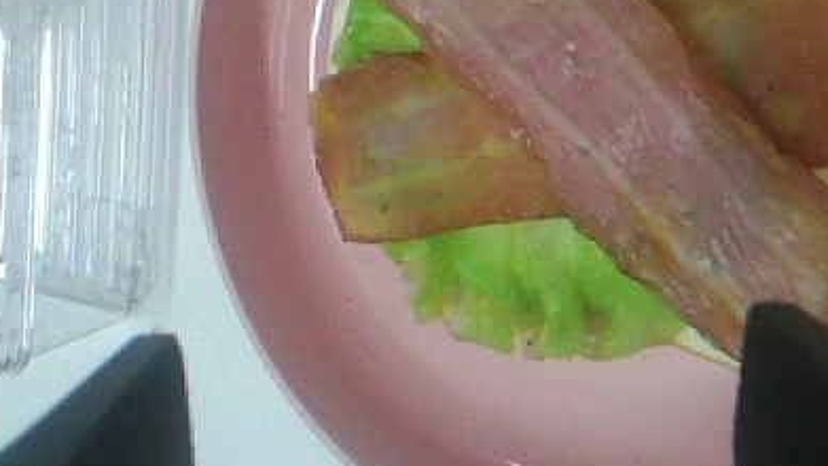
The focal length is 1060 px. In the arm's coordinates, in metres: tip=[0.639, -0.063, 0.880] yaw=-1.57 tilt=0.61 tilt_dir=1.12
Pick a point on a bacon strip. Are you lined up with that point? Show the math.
Bacon strip: at (723, 223)
Going straight down, the gripper lands at: (700, 237)
Gap right in the picture ≈ 0.004 m
Gap up in the picture ≈ 0.003 m
Picture right, in the arm's axes = (cos(yaw), sin(yaw)) = (cos(-1.57), sin(-1.57)) = (0.001, -1.000)
Picture up, in the arm's axes = (-sin(yaw), cos(yaw)) = (1.000, 0.001)
Move = gap right × picture right + gap up × picture up = 0.004 × (0.001, -1.000) + 0.003 × (1.000, 0.001) = (0.003, -0.004) m
Target = tip + move = (0.639, -0.063) + (0.003, -0.004) = (0.642, -0.067) m
Length of the move = √(0.003² + (-0.004)²) = 0.005 m
Lined up (within 0.02 m)? 0.005 < 0.02, so yes
